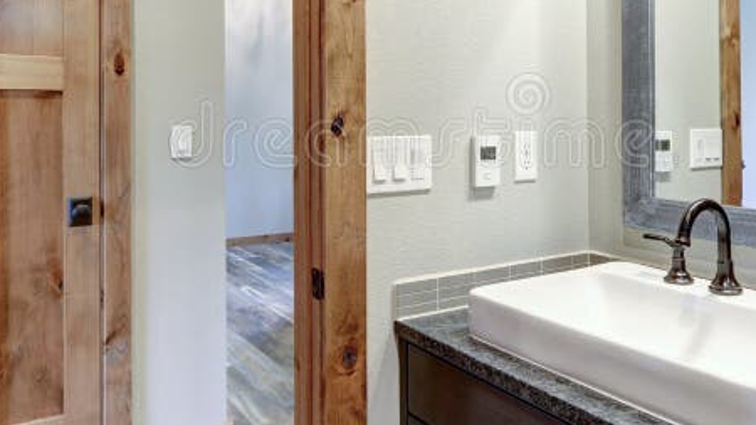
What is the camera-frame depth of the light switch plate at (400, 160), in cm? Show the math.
Edge pixels: (367, 164), (432, 164)
Physical size parallel to the image plane ≈ 13.9 cm
Size in pixels = 432 - 367 = 65 px
Focal length ≈ 670 px
Distance = focal length · physical size / size in pixels = 670 · 13.9 / 65 = 143.3 cm
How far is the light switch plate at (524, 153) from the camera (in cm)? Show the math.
Edge pixels: (526, 130), (526, 182)
Physical size parallel to the image plane ≈ 12.5 cm
Size in pixels = 182 - 130 = 52 px
Distance = focal length · physical size / size in pixels = 670 · 12.5 / 52 = 161.1 cm
